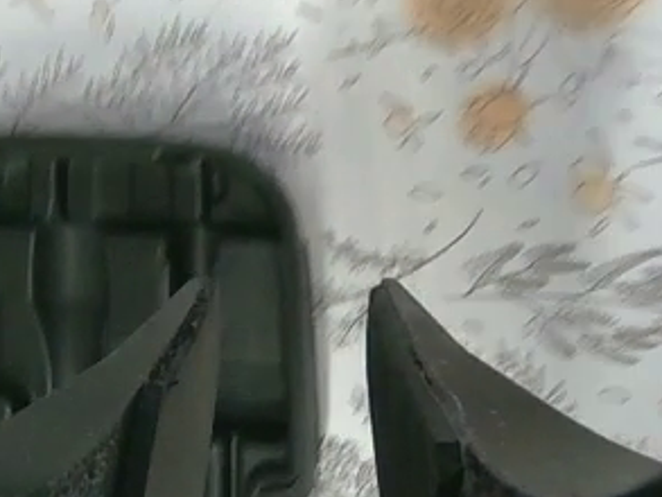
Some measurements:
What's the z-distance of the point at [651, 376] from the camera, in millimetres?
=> 275 millimetres.
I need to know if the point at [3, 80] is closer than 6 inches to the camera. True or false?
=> False.
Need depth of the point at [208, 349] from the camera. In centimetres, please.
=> 13.5 centimetres.
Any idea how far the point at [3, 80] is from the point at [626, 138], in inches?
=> 8.4 inches.
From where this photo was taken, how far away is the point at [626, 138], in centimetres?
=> 26.9 centimetres.
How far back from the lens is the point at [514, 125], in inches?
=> 10.8 inches.
